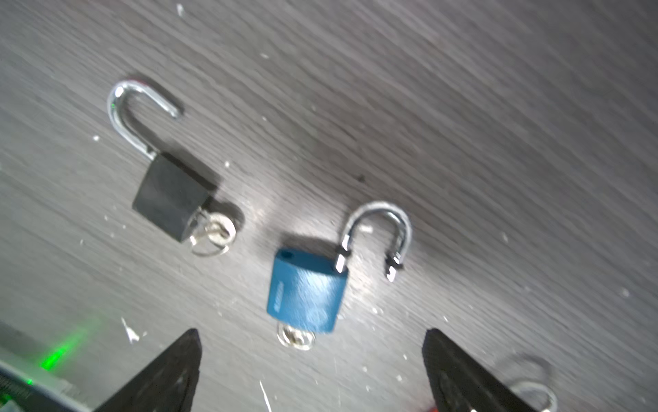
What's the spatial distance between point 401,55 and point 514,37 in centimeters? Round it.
4 centimetres

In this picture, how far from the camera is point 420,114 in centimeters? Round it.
9 centimetres

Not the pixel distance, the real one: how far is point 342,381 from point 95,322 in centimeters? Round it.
18 centimetres

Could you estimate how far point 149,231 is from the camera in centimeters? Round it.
13 centimetres

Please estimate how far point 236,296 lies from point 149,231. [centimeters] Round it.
6 centimetres

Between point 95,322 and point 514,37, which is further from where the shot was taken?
Point 95,322

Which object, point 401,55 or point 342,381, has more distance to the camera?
Point 342,381

